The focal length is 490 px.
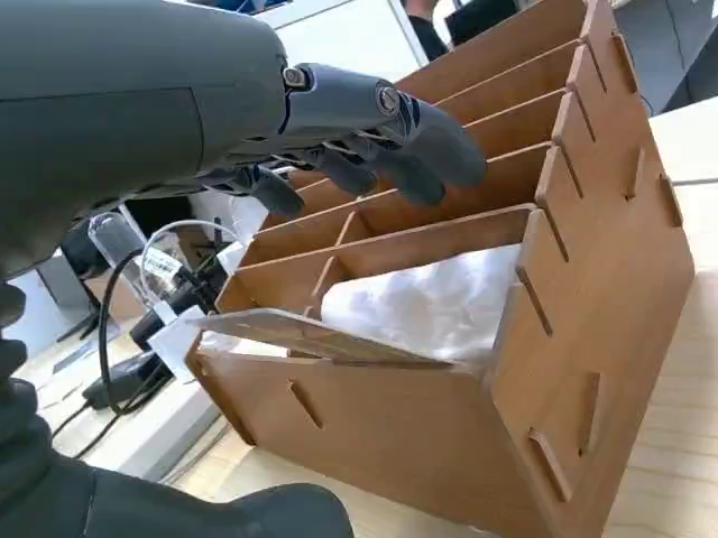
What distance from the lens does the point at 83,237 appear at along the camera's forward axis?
1067 mm

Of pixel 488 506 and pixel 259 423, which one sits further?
pixel 259 423

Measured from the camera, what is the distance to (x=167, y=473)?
1.002ft

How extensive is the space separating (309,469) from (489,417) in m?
0.144

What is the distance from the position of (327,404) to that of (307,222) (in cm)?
10.5

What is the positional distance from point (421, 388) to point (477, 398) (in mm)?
17

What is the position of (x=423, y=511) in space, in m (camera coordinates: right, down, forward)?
(0.024, 0.089, 0.178)

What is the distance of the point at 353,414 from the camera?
0.544 ft

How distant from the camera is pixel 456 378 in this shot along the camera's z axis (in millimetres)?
118

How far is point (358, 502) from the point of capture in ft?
0.656

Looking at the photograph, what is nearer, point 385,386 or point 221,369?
point 385,386

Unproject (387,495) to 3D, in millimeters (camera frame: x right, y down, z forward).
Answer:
(11, 89, 190)

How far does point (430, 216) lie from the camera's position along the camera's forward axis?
7.64 inches

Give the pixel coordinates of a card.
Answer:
[311,337]

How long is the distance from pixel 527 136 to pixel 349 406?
113mm

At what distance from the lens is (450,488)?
152 millimetres

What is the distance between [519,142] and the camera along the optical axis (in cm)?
17.7

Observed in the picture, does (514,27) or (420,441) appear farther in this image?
(514,27)
